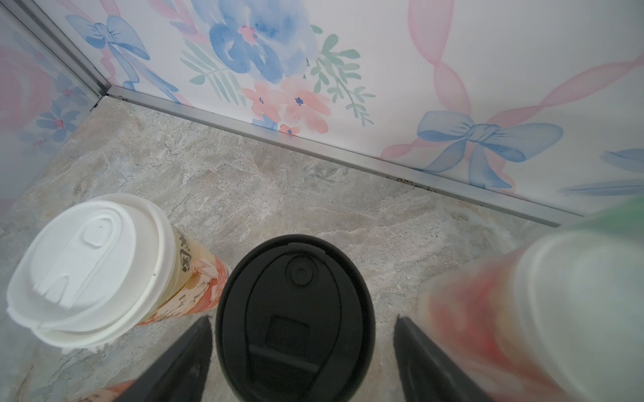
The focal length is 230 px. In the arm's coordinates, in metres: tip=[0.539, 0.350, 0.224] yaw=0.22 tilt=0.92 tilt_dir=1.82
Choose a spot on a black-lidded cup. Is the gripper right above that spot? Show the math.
Black-lidded cup: at (296, 278)
Spot straight below the gripper: (310, 328)
Gap right in the image ≈ -0.007 m
Gap up in the image ≈ 0.022 m
Image right, in the arm's axes = (cos(yaw), sin(yaw)) = (cos(0.22), sin(0.22)) = (0.976, 0.218)
Image up, in the arm's axes = (-sin(yaw), cos(yaw)) = (-0.218, 0.976)
Move = gap right · image right + gap up · image up = -0.007 · (0.976, 0.218) + 0.022 · (-0.218, 0.976) = (-0.012, 0.020) m
New position = tip + move = (0.539, 0.350) + (-0.012, 0.020) = (0.527, 0.370) m
Distance to move = √((-0.012)² + 0.020²) = 0.023 m
Lined up (within 0.02 m)? 0.023 ≥ 0.02, so no
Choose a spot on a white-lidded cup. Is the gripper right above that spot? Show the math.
White-lidded cup: at (91, 272)
Spot straight below the gripper: (310, 328)
Gap right in the image ≈ -0.125 m
Gap up in the image ≈ 0.026 m
Image right, in the arm's axes = (cos(yaw), sin(yaw)) = (cos(0.22), sin(0.22)) = (0.976, 0.218)
Image up, in the arm's axes = (-sin(yaw), cos(yaw)) = (-0.218, 0.976)
Move = gap right · image right + gap up · image up = -0.125 · (0.976, 0.218) + 0.026 · (-0.218, 0.976) = (-0.128, -0.002) m
New position = tip + move = (0.539, 0.350) + (-0.128, -0.002) = (0.411, 0.348) m
Distance to move = √((-0.128)² + (-0.002)²) = 0.128 m
Lined up (within 0.02 m)? 0.128 ≥ 0.02, so no
